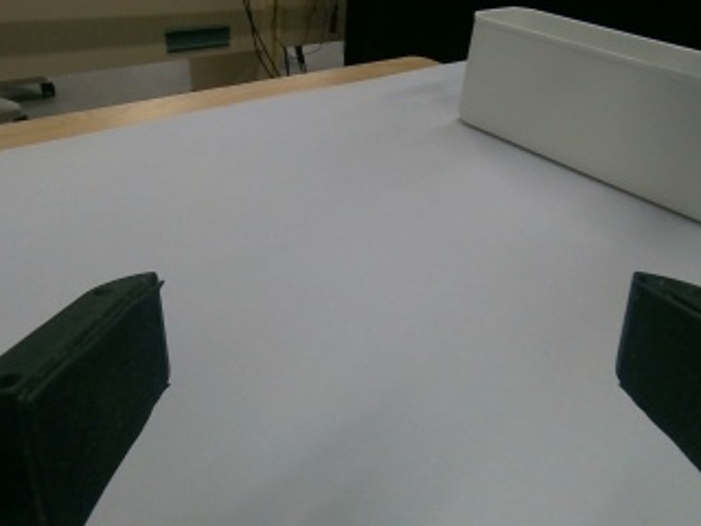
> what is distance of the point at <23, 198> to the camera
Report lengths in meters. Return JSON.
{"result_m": 0.285}
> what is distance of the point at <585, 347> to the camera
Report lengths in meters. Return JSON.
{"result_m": 0.238}
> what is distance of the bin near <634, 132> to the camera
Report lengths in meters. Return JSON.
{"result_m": 0.354}
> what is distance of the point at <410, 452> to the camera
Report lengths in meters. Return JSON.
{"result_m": 0.182}
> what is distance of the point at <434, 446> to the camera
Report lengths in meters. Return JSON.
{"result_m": 0.186}
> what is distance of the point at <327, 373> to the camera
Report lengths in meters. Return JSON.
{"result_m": 0.207}
